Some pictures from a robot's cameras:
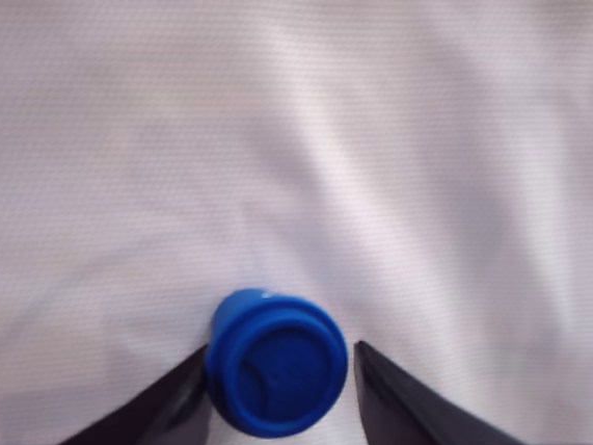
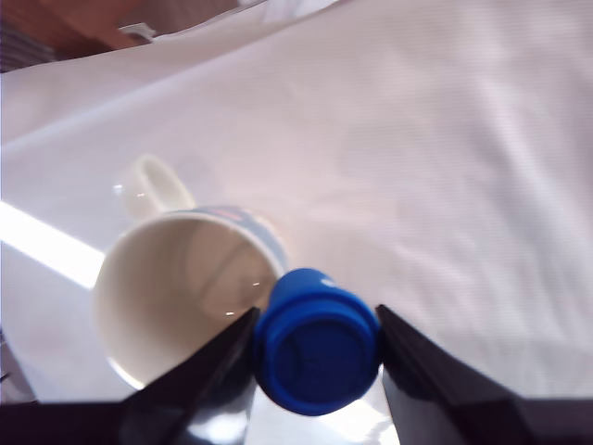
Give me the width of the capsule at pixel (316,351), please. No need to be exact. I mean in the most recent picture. Just about 3 cm.
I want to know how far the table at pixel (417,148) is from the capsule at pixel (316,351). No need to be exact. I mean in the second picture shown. Around 17 cm, point to point.
